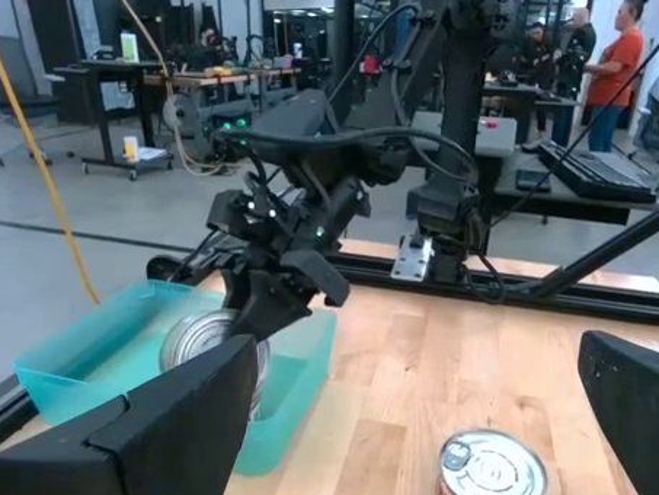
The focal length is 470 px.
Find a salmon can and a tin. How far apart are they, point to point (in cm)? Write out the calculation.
Salmon can: pixel (492, 470), depth ≈ 37.7 cm
Tin: pixel (198, 334), depth ≈ 39.9 cm
Difference across the image ≈ 26.6 cm
Depth difference = 39.9 - 37.7 = 2.2 cm
Total distance = √(difference across the image² + depth difference²) = √(26.6² + 2.2²) = 26.7 cm
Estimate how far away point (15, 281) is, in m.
2.452
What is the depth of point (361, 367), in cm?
54.8
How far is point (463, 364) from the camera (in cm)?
56.3
